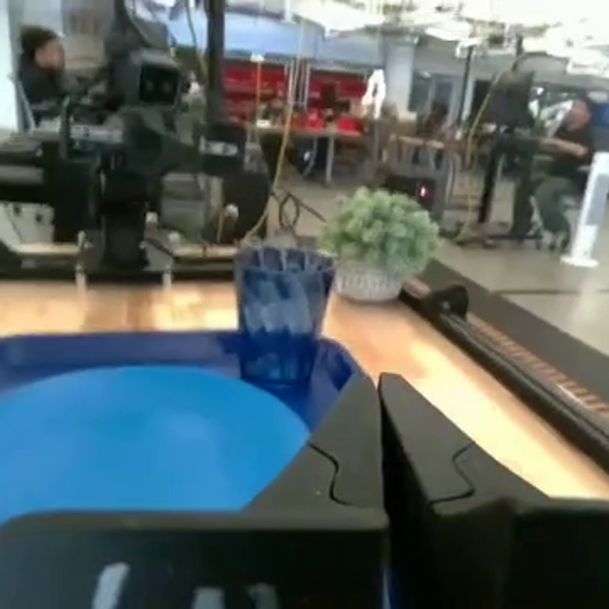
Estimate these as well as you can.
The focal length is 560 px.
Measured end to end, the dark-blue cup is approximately 12cm.
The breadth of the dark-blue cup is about 7cm.
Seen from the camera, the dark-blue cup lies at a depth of 45cm.
